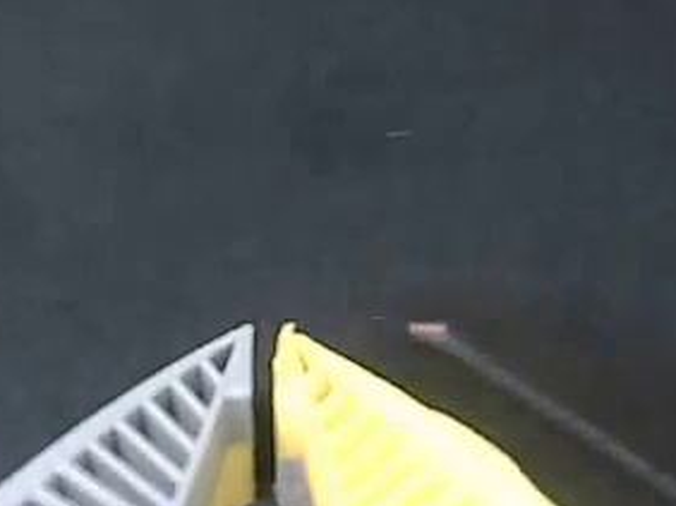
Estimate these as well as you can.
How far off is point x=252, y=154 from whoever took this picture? The depth is 6.4 in.
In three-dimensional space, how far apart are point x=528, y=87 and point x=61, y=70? About 2.8 in, straight-line.
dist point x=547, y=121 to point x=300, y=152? I'd say 1.4 in.
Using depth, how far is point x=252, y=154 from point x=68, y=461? Looks like 2.7 in.
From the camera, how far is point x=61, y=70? It's roughly 6.5 in from the lens.
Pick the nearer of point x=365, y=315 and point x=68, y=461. Point x=68, y=461 is in front.
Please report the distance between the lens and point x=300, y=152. About 6.4 in from the camera.
